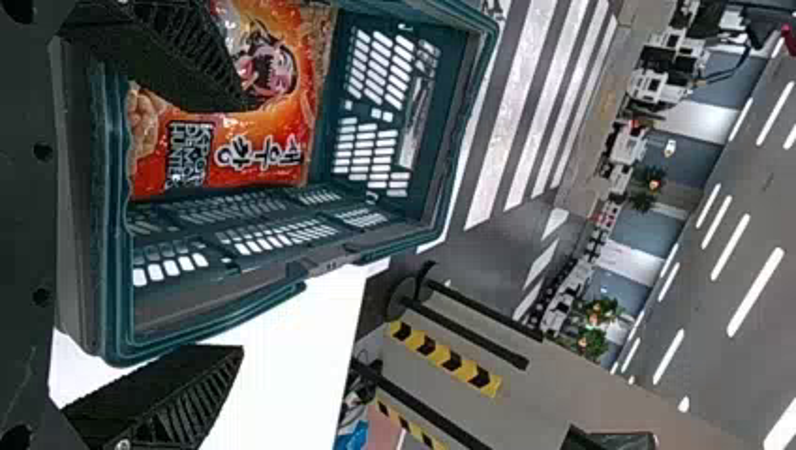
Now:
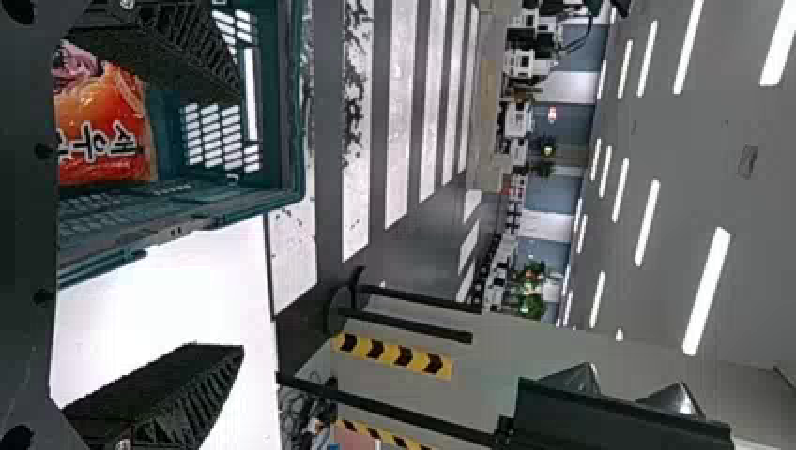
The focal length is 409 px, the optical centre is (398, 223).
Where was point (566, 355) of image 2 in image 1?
[622, 411]
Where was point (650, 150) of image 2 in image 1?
[782, 215]
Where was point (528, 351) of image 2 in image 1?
[581, 395]
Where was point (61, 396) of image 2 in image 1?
hidden
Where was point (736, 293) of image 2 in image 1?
out of view
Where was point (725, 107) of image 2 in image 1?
out of view
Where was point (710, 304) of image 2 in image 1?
out of view
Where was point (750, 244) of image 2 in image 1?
out of view
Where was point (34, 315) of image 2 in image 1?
on the gripper
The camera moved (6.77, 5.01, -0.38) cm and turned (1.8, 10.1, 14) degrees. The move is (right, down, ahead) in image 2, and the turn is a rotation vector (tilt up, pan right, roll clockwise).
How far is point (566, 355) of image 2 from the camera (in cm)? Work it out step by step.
Same point in image 1: (622, 411)
Lens distortion: small
Corrected for the turn = (622, 411) rotated by (-1.8, -10.1, -14) degrees = (575, 363)
Disparity in x = 575 - 566 = 9 px, too small to triangulate
Depth: about 259.1 cm
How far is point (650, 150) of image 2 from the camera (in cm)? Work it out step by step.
Same point in image 1: (782, 215)
Lens distortion: small
Corrected for the turn = (782, 215) rotated by (-1.8, -10.1, -14) degrees = (655, 155)
Disparity in x = 655 - 650 = 5 px, too small to triangulate
Depth: about 621.0 cm
